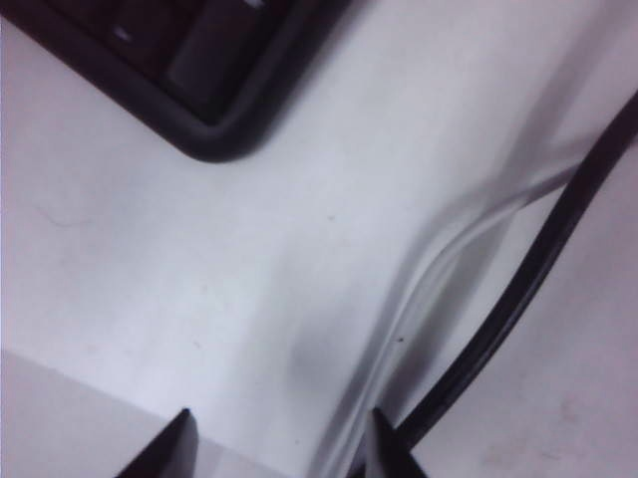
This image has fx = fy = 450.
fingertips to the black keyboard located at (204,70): 0.08 m
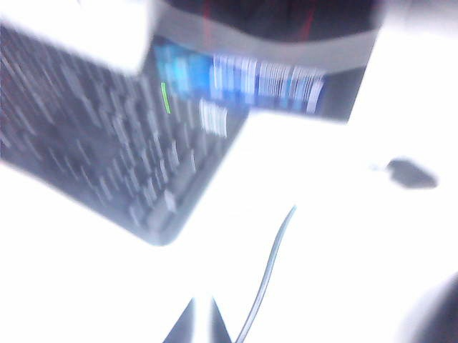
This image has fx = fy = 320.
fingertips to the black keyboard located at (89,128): 0.25 m
